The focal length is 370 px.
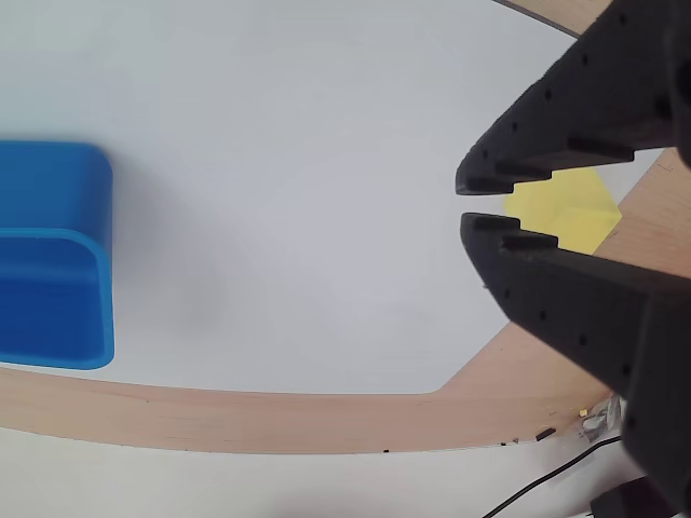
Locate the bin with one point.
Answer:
(97,270)

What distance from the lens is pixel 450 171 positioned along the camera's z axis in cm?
28.1

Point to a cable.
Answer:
(537, 481)

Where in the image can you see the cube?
(572, 210)
